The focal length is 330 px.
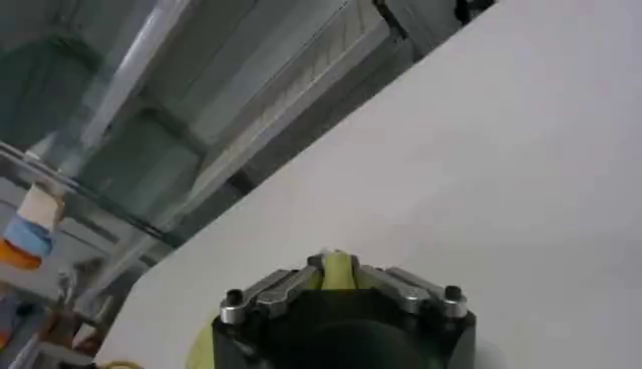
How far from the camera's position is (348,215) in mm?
310

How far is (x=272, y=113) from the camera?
3.255ft

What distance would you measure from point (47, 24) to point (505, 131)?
59.76 inches

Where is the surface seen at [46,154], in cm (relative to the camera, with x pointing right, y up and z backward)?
(-82.7, 10.7, -97.6)

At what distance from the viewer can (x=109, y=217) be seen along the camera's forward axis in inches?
70.70

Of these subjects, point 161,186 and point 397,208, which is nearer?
point 397,208

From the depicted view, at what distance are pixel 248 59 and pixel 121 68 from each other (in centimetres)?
45.2

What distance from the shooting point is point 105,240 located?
190.4cm

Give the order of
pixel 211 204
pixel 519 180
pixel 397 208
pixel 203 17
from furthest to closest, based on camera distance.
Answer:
1. pixel 211 204
2. pixel 203 17
3. pixel 397 208
4. pixel 519 180

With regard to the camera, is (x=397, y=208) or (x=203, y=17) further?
(x=203, y=17)

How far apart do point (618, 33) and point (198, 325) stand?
1.589ft

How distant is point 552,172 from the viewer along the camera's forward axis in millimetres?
189

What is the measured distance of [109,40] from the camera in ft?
3.988

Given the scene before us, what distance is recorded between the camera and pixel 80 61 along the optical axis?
1.220 metres

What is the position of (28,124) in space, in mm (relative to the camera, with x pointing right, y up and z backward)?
(-883, 197, -979)

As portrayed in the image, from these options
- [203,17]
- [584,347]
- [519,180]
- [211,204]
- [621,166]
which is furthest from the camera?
[211,204]

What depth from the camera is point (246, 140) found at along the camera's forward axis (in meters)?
1.029

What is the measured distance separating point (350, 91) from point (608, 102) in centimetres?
106.2

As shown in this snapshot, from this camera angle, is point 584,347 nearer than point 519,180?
Yes

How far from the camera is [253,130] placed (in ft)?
3.431

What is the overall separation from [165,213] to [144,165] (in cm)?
19.7

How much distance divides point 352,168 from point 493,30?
0.183 metres

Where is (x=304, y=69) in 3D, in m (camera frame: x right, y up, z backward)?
(-0.063, 0.368, -1.009)
